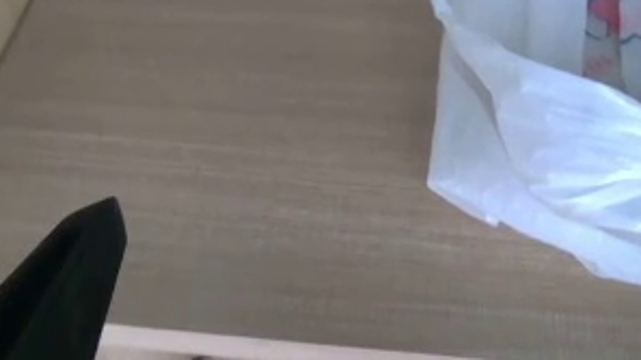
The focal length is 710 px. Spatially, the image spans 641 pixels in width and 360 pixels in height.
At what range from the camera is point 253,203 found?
0.422 meters

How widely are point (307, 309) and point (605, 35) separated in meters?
0.286

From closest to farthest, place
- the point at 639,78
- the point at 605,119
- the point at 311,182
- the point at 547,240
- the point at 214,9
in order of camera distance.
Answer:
1. the point at 605,119
2. the point at 547,240
3. the point at 311,182
4. the point at 639,78
5. the point at 214,9

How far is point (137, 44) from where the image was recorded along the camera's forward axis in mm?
508

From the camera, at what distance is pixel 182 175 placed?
436 millimetres

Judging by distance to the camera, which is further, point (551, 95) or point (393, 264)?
point (393, 264)

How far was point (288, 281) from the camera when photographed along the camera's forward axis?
0.390m

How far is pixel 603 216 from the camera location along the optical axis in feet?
1.149

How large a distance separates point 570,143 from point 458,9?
0.473 ft

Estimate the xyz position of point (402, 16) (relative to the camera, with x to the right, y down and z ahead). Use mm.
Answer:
(58, -115, 527)

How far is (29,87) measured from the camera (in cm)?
48.2

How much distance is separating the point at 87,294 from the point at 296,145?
13.41 inches

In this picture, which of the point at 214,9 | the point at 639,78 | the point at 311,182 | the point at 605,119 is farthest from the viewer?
the point at 214,9

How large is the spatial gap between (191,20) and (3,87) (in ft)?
0.442

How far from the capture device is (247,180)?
0.433m

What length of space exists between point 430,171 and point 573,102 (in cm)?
9.0

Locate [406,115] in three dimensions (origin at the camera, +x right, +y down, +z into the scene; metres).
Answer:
(0.055, -0.040, 0.467)

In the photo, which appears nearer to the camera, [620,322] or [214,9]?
[620,322]

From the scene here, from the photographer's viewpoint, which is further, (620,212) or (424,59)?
(424,59)

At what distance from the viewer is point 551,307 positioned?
379 mm

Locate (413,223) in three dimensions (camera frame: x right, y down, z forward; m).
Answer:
(0.053, 0.026, 0.413)

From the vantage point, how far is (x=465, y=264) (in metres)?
0.396

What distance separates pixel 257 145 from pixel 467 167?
0.134 metres
